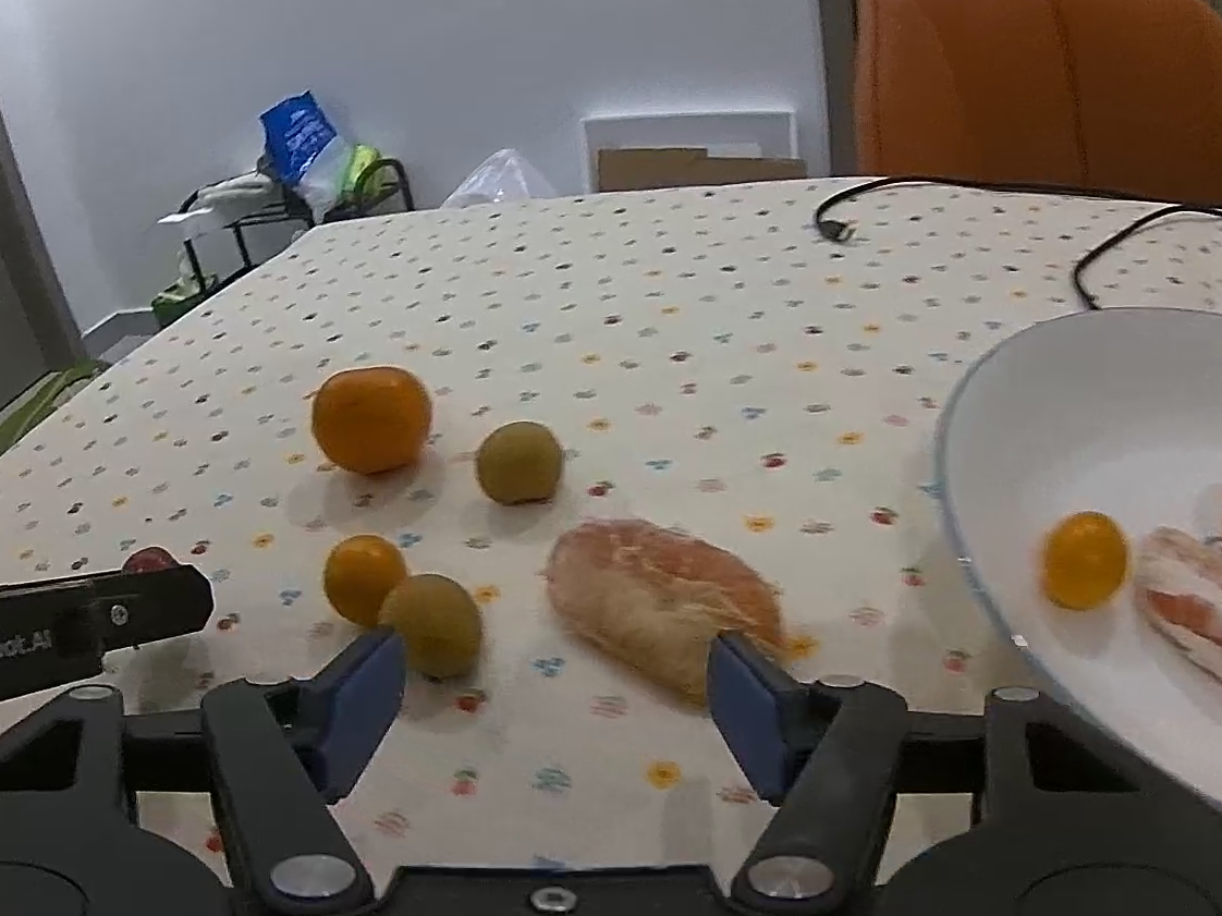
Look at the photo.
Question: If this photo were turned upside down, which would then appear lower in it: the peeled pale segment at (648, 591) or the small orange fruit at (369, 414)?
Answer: the small orange fruit

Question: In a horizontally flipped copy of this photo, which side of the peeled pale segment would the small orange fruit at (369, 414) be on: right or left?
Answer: right

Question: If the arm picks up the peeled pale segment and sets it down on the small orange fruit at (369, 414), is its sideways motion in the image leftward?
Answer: yes

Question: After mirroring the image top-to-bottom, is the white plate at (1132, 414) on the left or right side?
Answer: right

